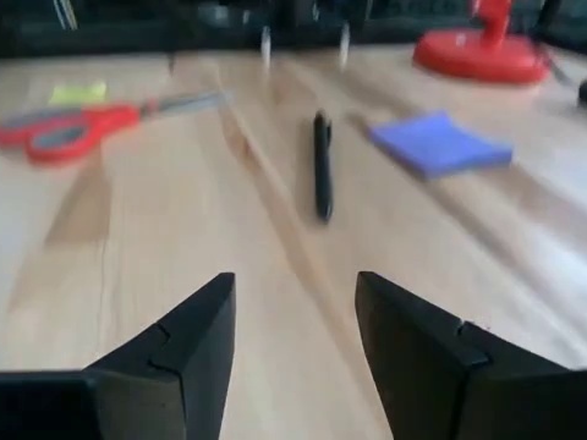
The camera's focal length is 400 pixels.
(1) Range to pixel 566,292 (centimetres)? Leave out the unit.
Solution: 18.5
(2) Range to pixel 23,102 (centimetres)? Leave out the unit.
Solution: 32.8
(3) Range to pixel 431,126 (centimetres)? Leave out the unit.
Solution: 32.4
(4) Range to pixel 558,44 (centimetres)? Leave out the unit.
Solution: 59.2
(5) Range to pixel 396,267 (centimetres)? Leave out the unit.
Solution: 19.0
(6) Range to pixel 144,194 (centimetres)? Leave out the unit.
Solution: 22.4
